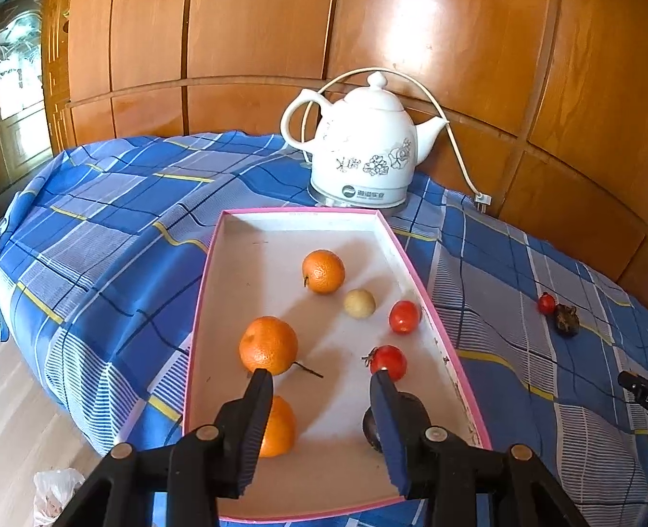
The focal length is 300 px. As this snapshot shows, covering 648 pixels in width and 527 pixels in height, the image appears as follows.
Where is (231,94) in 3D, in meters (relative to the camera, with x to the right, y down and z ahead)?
(-0.212, -0.404, 0.591)

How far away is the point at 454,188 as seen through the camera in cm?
53.2

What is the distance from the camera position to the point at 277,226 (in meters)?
0.347

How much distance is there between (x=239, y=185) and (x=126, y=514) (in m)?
0.423

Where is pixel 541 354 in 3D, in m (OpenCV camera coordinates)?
(0.239, 0.090, 0.247)

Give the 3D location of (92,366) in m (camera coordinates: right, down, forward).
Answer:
(-0.192, 0.078, 0.177)

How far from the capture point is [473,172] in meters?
0.499

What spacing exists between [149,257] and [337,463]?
271 millimetres

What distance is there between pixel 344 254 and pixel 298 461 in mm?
220

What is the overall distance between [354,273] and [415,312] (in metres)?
0.084

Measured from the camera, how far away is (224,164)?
1.691 feet

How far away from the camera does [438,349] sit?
219mm

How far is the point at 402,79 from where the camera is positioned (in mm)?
453

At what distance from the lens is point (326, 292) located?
0.264 m

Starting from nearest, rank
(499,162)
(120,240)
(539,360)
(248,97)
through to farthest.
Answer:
(539,360) < (120,240) < (499,162) < (248,97)

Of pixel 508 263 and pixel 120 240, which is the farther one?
pixel 508 263

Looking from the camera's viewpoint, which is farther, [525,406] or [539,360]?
[539,360]

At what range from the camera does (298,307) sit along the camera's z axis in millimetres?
258

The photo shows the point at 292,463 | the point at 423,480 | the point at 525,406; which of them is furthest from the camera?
the point at 525,406

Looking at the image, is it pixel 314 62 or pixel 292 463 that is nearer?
pixel 292 463

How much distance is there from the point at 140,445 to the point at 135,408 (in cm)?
2.9

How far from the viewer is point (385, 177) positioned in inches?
14.73

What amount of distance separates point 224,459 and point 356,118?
37.7 cm
